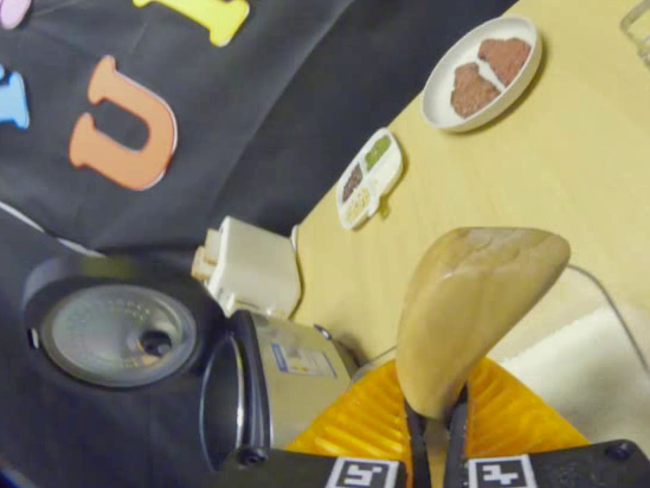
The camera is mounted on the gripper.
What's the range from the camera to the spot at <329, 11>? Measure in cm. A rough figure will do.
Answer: I'd estimate 58 cm.
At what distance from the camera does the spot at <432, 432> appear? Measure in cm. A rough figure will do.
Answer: Maybe 10 cm.
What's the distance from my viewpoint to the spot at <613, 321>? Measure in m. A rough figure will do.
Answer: Estimated at 0.21 m.
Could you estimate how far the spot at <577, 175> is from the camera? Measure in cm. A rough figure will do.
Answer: It's roughly 27 cm from the lens.
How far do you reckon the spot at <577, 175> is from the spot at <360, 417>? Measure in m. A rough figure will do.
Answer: Looks like 0.30 m.
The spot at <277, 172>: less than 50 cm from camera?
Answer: no
